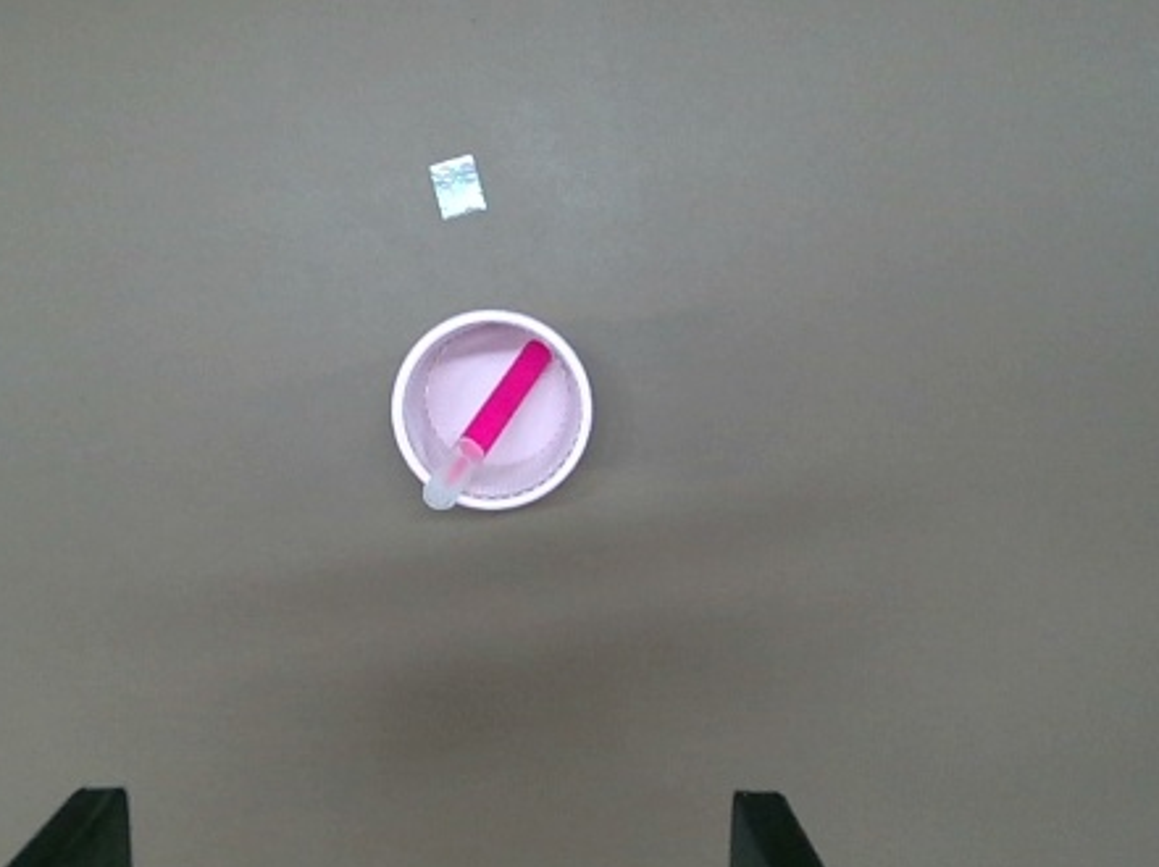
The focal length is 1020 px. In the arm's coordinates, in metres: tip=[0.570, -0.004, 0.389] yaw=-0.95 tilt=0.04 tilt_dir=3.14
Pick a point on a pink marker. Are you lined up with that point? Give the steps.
Pink marker: at (453, 476)
Spot straight below the gripper: (497, 460)
Gap right in the image ≈ -0.019 m
Gap up in the image ≈ 0.001 m
Image right, in the arm's axes = (cos(yaw), sin(yaw)) = (cos(-0.95), sin(-0.95)) = (0.582, -0.813)
Image up, in the arm's axes = (-sin(yaw), cos(yaw)) = (0.813, 0.582)
Move = gap right × image right + gap up × image up = -0.019 × (0.582, -0.813) + 0.001 × (0.813, 0.582) = (-0.010, 0.016) m
New position = tip + move = (0.570, -0.004) + (-0.010, 0.016) = (0.560, 0.012) m
Length of the move = √((-0.010)² + 0.016²) = 0.019 m
Lined up (within 0.02 m)? 0.019 < 0.02, so yes
